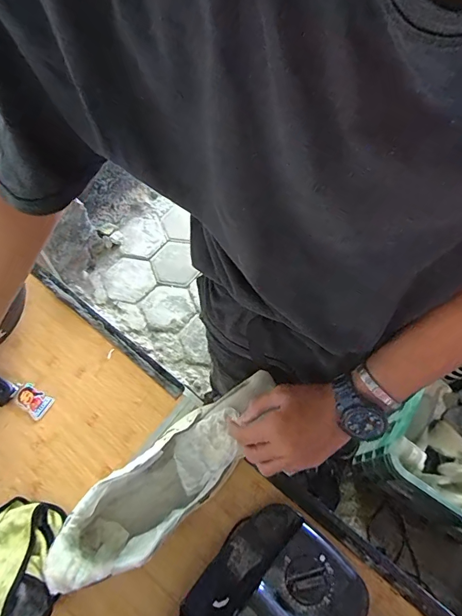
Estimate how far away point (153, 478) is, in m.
0.472
